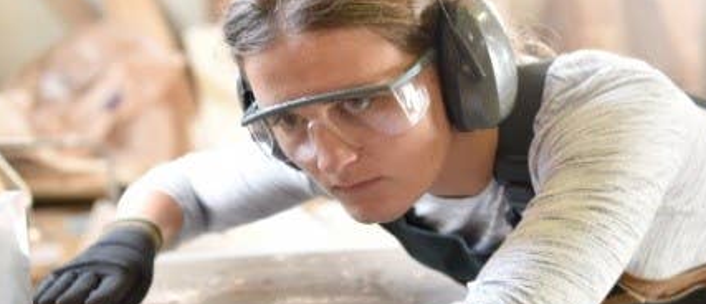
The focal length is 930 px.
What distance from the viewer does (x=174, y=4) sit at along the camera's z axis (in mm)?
4380

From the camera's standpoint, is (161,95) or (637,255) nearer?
(637,255)

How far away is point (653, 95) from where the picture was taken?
110 cm

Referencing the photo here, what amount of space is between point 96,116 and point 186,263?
2479mm

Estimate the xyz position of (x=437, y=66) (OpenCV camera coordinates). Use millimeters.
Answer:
(100, -101, 1113)

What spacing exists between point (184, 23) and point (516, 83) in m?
3.45

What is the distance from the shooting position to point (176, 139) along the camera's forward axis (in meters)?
3.98

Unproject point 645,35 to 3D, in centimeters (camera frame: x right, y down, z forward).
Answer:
(125, -50, 401)

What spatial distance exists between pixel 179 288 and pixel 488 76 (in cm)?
65

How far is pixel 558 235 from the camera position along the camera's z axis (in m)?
0.94

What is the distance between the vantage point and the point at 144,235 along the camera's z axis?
134 cm

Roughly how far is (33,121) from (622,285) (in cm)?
318

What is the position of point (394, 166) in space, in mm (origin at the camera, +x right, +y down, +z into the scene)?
(49, 17, 1102)

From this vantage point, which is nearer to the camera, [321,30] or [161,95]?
[321,30]

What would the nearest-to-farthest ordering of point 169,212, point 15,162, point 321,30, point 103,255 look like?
1. point 321,30
2. point 103,255
3. point 169,212
4. point 15,162

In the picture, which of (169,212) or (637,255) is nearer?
(637,255)

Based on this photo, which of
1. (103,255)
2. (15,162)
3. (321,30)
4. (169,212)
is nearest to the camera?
(321,30)

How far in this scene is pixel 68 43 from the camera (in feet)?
13.6

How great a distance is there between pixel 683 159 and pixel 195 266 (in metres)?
0.82

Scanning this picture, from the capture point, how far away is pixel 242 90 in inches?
47.1

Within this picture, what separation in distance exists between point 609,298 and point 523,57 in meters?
0.37

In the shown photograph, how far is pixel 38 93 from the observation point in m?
4.04

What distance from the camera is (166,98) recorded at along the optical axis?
3.97 m
